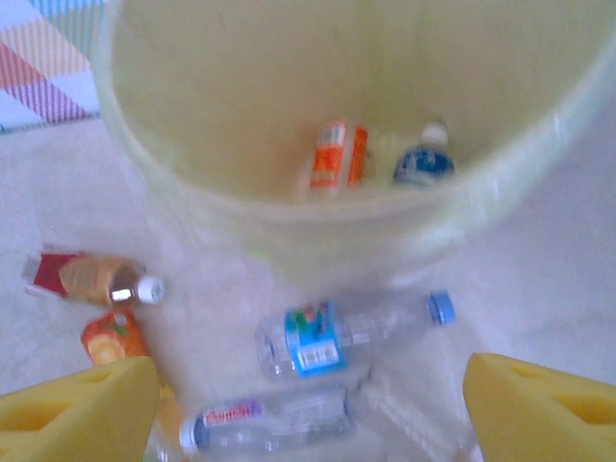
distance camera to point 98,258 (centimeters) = 47
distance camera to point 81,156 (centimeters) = 61
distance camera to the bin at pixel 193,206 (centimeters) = 16
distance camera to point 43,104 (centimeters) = 62
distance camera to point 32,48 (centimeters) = 52
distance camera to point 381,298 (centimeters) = 39
